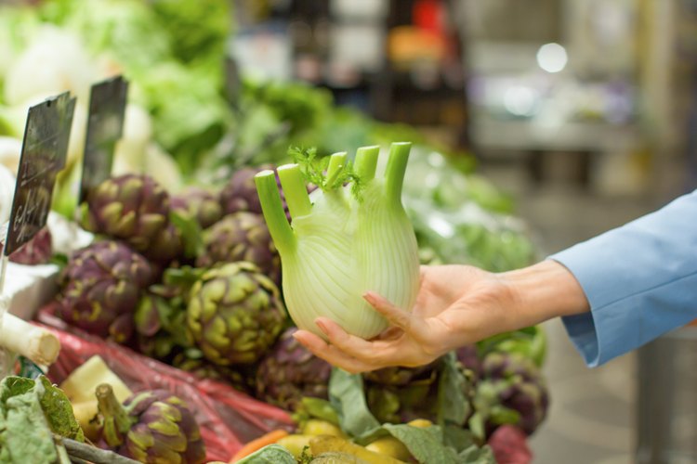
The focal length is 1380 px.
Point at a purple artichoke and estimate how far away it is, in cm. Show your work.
Position in the image: (103, 289)
Endpoints: (87, 330), (121, 243)
Apparent size = √((121 − 87)² + (330 − 243)²) = 93 px
True size ≈ 8.8 cm
Depth = focal length × true size ÷ apparent size = 1380 × 8.8 ÷ 93 = 130.6 cm
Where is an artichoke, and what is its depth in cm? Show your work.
Position in the image: (235, 314)
Endpoints: (225, 365), (245, 262)
Apparent size = √((245 − 225)² + (365 − 262)²) = 105 px
True size ≈ 9.7 cm
Depth = focal length × true size ÷ apparent size = 1380 × 9.7 ÷ 105 = 127.5 cm
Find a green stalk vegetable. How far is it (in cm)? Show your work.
Position in the image: (342, 238)
Endpoints: (331, 156), (359, 336)
Apparent size = √((359 − 331)² + (336 − 156)²) = 182 px
True size ≈ 14.9 cm
Depth = focal length × true size ÷ apparent size = 1380 × 14.9 ÷ 182 = 113.0 cm
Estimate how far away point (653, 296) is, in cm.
124.6
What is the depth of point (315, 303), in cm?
113.6
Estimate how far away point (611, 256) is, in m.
1.238
